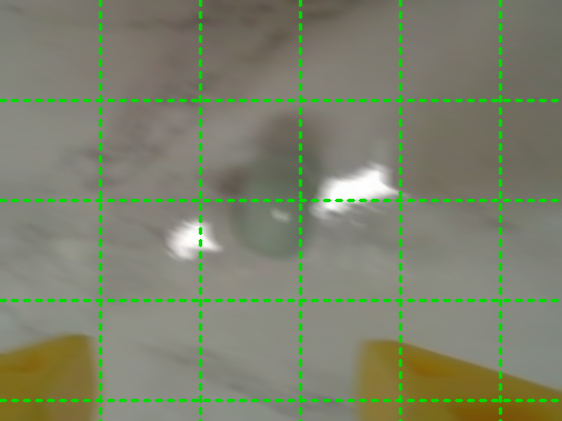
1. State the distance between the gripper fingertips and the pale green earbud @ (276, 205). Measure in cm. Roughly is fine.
3 cm
